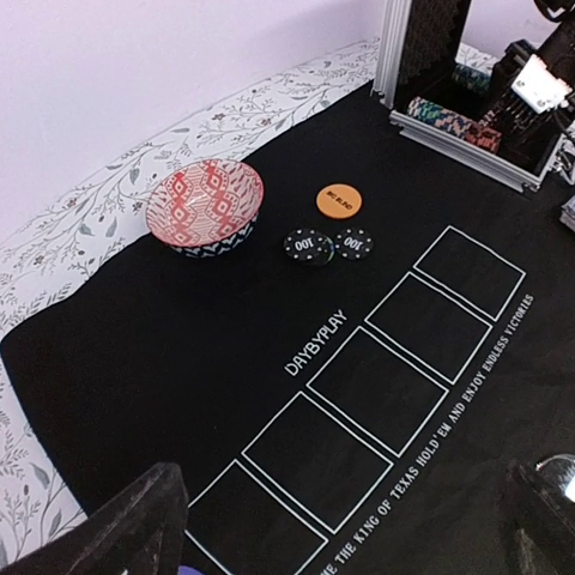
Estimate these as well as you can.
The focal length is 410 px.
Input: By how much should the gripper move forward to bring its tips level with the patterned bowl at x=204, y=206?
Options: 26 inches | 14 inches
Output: 14 inches
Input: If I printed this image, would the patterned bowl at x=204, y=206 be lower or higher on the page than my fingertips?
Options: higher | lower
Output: higher
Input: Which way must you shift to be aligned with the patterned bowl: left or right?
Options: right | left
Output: left
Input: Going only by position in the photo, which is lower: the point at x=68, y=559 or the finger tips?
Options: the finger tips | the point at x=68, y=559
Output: the point at x=68, y=559
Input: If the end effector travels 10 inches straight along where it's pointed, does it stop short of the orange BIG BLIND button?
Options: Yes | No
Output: Yes
